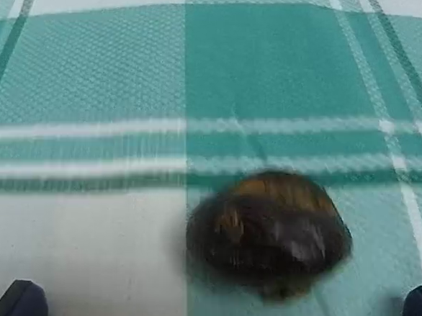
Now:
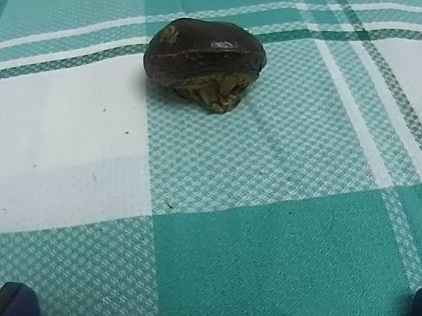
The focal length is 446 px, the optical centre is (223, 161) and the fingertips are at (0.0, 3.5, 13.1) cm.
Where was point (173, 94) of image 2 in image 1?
[221, 269]
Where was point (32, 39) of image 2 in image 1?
[36, 133]
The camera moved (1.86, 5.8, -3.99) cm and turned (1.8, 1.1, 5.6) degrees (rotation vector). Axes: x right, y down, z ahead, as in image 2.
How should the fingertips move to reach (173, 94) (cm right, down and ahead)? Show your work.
Match in image 1: (221, 269)
Lens distortion: small
With the camera's turn undone = (221, 269) rotated by (-1.8, -1.1, -5.6) degrees = (224, 284)
Disparity in y = 284 - 94 = 190 px
Pixels from centre = 284 - 161 = 123 px
Depth = (focal length * move down - pixels from centre * move ahead) / disparity = (446 * 5.8 - 123 * (-3.99)) / 190 = (2586.8 - (-490.77)) / 190 = 3077.57 / 190 = 16.2 cm
Right of the camera = (x - centre x) * depth / focal length = (173 - 223) * 16.2 / 446 = -1.8 cm
Down from the camera = (y - centre y) * depth / focal length = (94 - 161) * 16.2 / 446 = -2.4 cm
From the fingertips = (right, down, depth) - fingertips = (-1.8, -2.4, 16.2) - (0.0, 3.5, 13.1) = (-1.8, -5.9, 3.1) cm
Is that point where the fingertips would close? no
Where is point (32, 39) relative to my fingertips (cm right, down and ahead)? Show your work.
Match in image 1: (36, 133)
Lens distortion: too large to triangulate
Estimated depth ~ 18.7 cm
Right of the camera ~ -8.8 cm
Down from the camera ~ -5.6 cm
From the fingertips = (right, down, depth) - fingertips = (-8.8, -5.6, 18.7) - (0.0, 3.5, 13.1) = (-8.8, -9.1, 5.6) cm
Is that point where the fingertips would close? no
